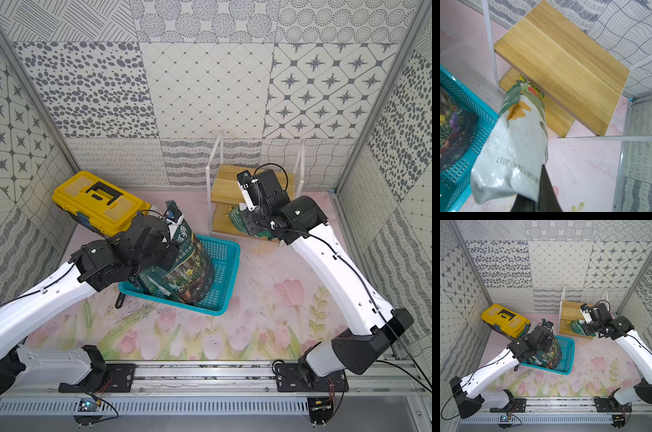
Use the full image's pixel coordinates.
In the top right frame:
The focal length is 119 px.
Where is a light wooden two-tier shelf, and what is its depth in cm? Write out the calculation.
Location: (564, 60)
Opposite edges: (508, 31), (611, 117)
Span in pixels = √((611 − 508)² + (117 − 31)²) = 134 px
Physical span ≈ 29.4 cm
Depth = focal length × physical span ÷ span in pixels = 119 × 29.4 ÷ 134 = 26.1 cm
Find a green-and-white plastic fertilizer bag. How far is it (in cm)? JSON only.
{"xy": [512, 147], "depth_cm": 7.2}
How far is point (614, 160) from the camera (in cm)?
46.7
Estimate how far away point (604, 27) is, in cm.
40.5
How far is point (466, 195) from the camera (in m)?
0.281
